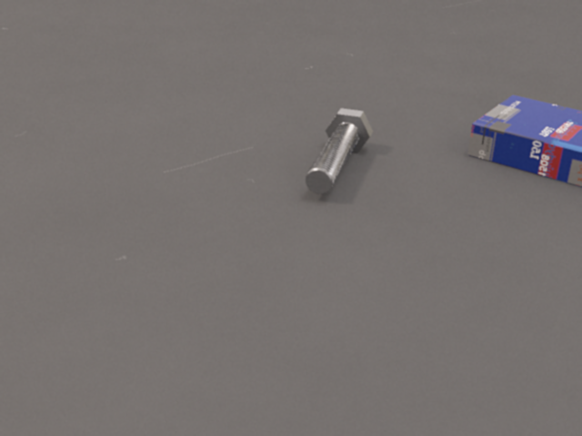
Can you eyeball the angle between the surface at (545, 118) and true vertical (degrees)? ~90 degrees
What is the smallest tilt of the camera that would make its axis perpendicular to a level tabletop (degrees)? ~61 degrees
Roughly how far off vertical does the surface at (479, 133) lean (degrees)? ~0 degrees
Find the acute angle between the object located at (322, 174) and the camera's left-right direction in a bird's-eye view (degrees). ~74 degrees
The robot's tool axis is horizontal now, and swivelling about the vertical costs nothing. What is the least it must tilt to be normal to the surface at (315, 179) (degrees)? ~0 degrees
